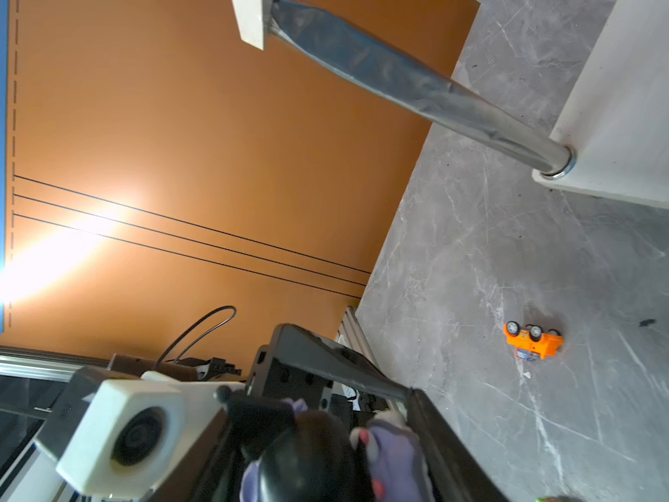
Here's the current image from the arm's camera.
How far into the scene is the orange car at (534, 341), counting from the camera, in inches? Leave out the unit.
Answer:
11.1
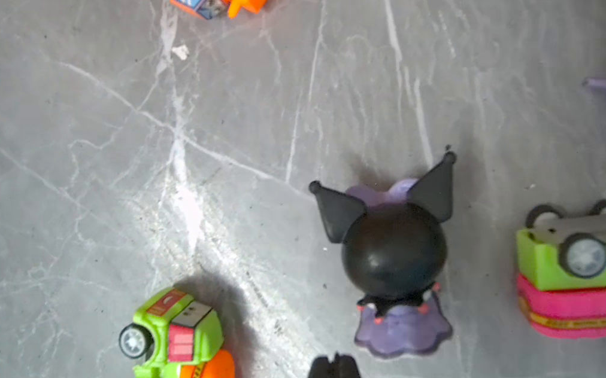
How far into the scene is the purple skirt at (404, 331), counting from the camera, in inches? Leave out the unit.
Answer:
5.4
